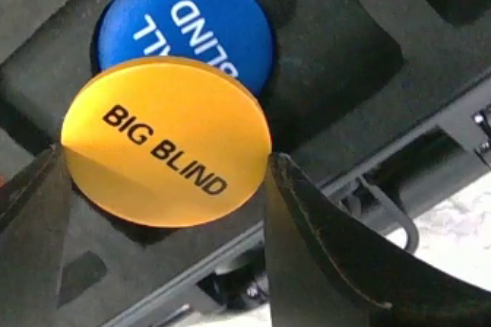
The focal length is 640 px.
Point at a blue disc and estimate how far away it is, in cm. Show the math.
Position in the image: (186, 13)
Edges: (105, 12), (273, 39)
Span in the image = sqrt((273 - 105)**2 + (39 - 12)**2) = 170 px
True span ~ 4.4 cm
Depth = focal length * true span / span in the image = 640 * 4.4 / 170 = 16.6 cm
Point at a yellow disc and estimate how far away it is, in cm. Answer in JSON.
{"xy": [164, 137], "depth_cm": 14.3}
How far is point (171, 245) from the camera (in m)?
0.18
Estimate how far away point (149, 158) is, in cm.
14.6
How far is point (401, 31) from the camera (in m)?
0.15
